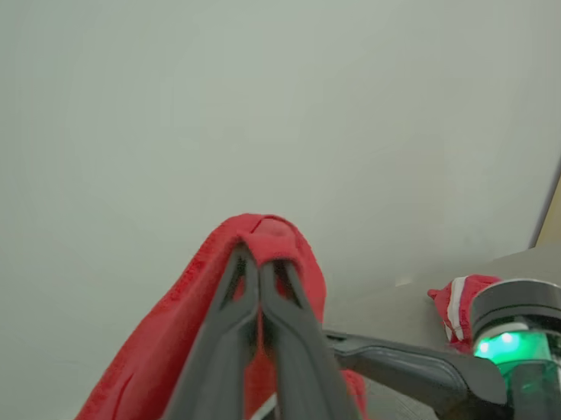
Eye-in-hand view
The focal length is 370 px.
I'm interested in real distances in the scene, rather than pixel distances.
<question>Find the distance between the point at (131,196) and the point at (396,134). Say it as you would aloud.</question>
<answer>sixty-five centimetres</answer>
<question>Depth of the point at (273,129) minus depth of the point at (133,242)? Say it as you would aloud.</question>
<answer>ten centimetres</answer>
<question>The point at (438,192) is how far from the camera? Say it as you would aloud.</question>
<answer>one hundred thirteen centimetres</answer>
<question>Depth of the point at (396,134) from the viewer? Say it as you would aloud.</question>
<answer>ninety-five centimetres</answer>
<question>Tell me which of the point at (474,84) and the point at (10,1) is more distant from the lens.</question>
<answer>the point at (474,84)</answer>
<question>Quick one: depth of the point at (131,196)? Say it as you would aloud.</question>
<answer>sixty-two centimetres</answer>
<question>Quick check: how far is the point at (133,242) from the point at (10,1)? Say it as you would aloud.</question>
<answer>thirty-nine centimetres</answer>
